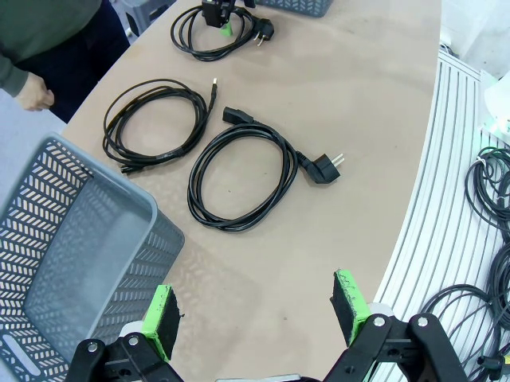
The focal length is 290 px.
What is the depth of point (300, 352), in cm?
32.6
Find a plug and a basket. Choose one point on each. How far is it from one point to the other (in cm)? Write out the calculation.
Plug: at (321, 170), depth ≈ 37.0 cm
Basket: at (103, 239), depth ≈ 38.5 cm
Difference across the image ≈ 32.6 cm
Depth difference = 38.5 - 37.0 = 1.5 cm
Total distance = sqrt(difference across the image^2 + depth difference^2) = sqrt(32.6^2 + 1.5^2) = 32.6 cm
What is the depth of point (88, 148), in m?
0.44
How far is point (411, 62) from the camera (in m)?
0.45
